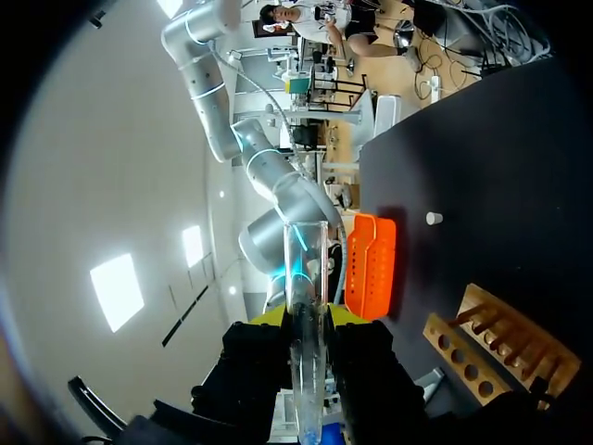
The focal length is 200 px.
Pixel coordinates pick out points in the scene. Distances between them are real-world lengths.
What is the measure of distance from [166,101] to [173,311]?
283.7 centimetres

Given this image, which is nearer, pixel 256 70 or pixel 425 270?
pixel 425 270

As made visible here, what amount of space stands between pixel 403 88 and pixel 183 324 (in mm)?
3813

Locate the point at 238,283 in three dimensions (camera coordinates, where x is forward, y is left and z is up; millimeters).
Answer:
(5201, 1909, -1439)

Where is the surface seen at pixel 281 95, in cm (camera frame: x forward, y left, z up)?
(477.2, 74.1, 403.3)

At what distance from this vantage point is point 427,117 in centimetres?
27.2

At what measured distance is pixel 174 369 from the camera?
1605 millimetres

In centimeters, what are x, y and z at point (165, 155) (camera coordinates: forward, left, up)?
(197.5, 187.5, 102.6)

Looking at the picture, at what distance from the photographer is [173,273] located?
2205 mm

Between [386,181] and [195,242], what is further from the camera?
[195,242]

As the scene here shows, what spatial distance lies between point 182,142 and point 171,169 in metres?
0.55

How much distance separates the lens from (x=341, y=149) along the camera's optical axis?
3.36 m

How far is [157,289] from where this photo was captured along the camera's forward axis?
1.77 m

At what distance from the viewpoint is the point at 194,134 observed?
8.987 ft

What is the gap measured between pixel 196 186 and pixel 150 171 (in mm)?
1395

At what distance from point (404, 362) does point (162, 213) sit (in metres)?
2.73

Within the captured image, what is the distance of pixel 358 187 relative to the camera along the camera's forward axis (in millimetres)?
2264

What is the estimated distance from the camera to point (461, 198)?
230mm

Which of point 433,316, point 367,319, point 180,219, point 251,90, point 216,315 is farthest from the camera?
point 251,90

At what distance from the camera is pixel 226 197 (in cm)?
456.8

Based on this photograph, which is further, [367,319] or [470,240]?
[367,319]

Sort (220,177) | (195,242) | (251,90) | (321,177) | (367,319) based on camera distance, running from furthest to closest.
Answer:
(251,90), (220,177), (195,242), (321,177), (367,319)

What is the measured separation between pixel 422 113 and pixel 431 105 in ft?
0.10
